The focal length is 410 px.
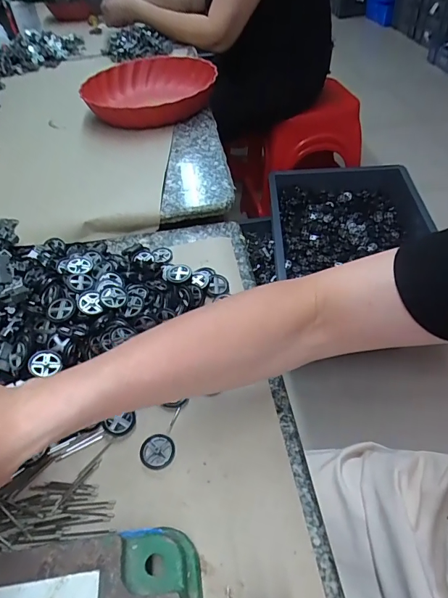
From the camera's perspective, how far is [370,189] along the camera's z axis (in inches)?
48.49

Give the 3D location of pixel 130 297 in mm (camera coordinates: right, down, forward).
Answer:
(-93, -2, 401)

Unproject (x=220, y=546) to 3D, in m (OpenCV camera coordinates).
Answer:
(-0.002, 0.172, 0.281)

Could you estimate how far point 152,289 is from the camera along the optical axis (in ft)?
1.37

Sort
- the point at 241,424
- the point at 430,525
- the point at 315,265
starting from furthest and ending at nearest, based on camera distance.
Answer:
the point at 315,265, the point at 430,525, the point at 241,424

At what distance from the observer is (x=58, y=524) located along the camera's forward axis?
29.7 cm

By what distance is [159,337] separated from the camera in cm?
27.8

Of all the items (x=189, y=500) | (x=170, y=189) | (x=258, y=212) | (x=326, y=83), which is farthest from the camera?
(x=258, y=212)

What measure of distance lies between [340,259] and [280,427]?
882 millimetres

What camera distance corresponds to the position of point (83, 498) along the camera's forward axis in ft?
1.01

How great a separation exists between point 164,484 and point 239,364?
0.380 ft

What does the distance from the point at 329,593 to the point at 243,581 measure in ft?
0.18

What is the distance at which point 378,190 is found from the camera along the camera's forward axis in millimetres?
1230

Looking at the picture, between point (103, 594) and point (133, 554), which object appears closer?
point (103, 594)

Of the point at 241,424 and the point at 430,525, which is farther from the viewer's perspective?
the point at 430,525

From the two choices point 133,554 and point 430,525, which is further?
point 430,525

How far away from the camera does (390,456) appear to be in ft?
1.48

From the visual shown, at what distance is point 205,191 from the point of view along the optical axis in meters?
0.55

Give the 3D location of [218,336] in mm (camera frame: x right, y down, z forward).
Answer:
(-4, 25, 273)

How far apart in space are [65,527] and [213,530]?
0.356ft

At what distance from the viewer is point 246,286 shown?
0.46 meters

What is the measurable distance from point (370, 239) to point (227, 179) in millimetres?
716

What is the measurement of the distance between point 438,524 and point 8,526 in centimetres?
38.0
